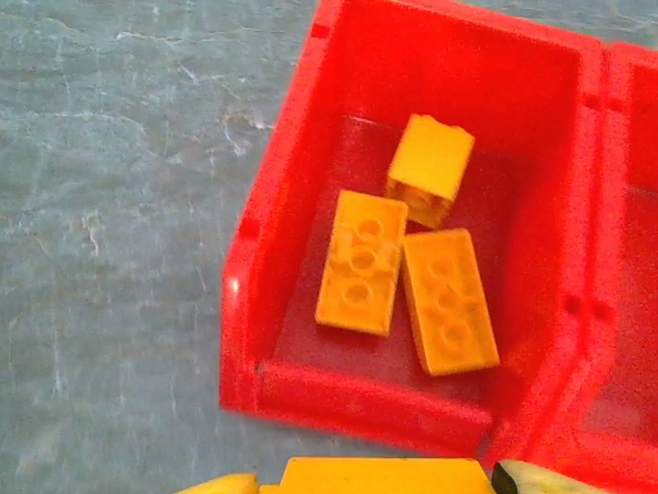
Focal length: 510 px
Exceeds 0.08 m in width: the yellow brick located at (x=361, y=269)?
no
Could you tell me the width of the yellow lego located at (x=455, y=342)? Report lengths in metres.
around 0.034 m
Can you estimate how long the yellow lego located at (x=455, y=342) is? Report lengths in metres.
around 0.064 m
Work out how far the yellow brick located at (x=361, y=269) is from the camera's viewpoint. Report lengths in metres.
around 0.224 m
